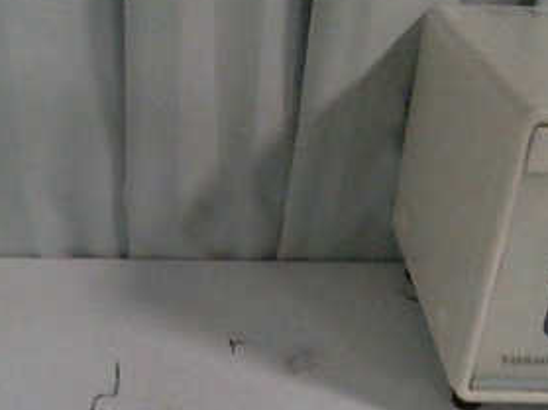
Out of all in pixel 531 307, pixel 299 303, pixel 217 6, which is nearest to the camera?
pixel 531 307

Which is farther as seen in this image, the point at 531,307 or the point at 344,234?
the point at 344,234

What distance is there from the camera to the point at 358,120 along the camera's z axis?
1.773ft

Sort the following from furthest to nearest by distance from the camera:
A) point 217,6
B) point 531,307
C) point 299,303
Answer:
point 299,303
point 217,6
point 531,307

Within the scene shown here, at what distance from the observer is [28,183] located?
0.542 metres

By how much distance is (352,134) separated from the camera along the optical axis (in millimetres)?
545

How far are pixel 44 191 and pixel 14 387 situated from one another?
0.147m

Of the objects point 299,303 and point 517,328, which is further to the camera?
point 299,303

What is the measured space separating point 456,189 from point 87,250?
0.907 feet

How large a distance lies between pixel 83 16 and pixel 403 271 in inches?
11.98

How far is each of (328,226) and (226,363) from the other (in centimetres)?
13.7

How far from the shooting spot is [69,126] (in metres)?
0.524

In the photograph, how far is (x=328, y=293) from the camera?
58.3cm

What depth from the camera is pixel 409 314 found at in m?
0.567

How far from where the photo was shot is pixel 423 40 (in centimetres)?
51.4

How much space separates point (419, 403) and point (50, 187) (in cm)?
28.8

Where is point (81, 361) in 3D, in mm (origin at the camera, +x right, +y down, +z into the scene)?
(-124, 102, 493)

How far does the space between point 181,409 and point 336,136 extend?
0.211 m

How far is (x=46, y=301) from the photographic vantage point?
0.543m

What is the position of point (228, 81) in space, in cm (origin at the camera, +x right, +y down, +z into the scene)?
(-3.0, -8.0, 51.8)

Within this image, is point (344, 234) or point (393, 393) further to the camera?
point (344, 234)

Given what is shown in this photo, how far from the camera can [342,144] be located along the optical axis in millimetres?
548

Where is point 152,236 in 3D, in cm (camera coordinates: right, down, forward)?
(-9.0, 2.3, 57.3)
